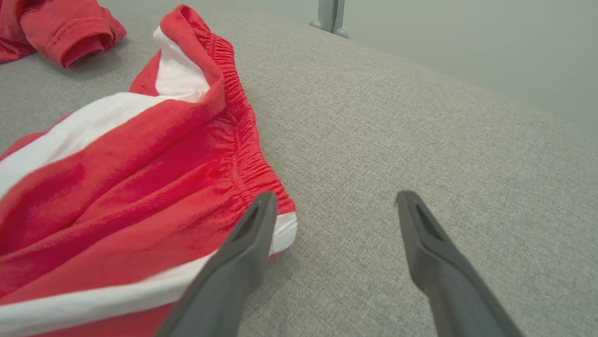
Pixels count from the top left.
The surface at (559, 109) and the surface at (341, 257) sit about 548 millimeters from each other.
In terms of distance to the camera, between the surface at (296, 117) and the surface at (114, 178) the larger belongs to the surface at (296, 117).
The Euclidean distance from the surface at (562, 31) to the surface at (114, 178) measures 593 millimeters.
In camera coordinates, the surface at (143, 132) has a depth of 158 millimeters.
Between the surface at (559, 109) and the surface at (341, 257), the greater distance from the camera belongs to the surface at (559, 109).
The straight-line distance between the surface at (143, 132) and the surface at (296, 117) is 104 millimeters.
